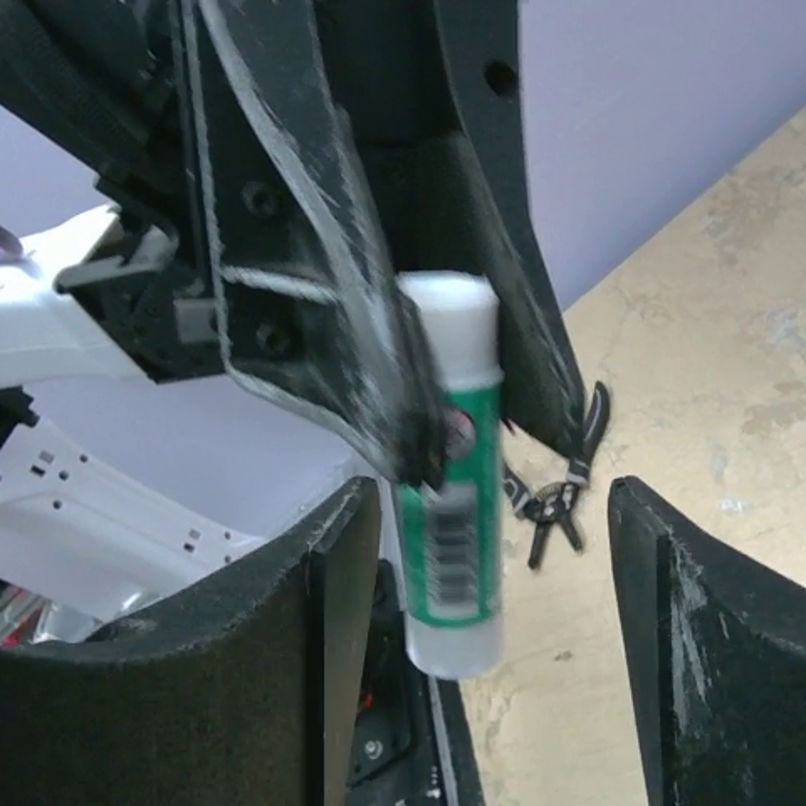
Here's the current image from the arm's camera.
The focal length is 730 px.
end effector tip to the glue stick @ (460, 303) distance	5.0 cm
